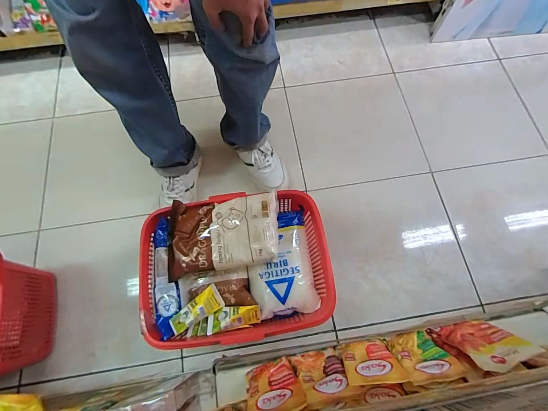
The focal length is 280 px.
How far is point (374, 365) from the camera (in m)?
0.50
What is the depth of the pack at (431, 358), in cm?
50.6
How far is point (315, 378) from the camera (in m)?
0.49
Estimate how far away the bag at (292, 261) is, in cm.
60.1
